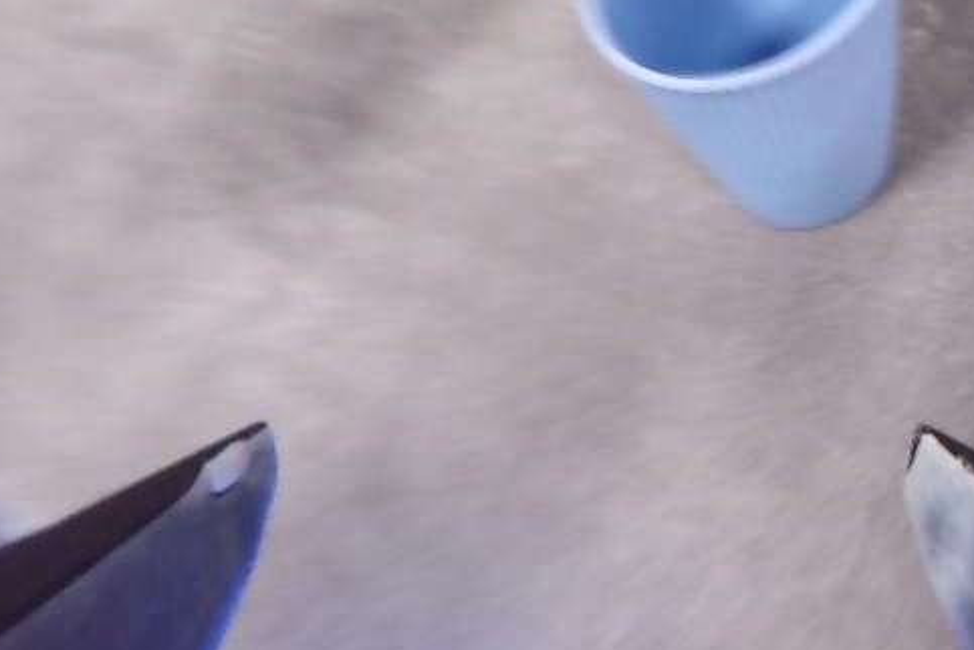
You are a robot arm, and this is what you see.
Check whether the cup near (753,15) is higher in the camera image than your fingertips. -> Yes.
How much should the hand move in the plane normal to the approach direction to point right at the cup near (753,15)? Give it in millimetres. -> Move the gripper 52 mm right and 43 mm up.
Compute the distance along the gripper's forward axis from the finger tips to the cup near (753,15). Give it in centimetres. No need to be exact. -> I'd say 19 cm.
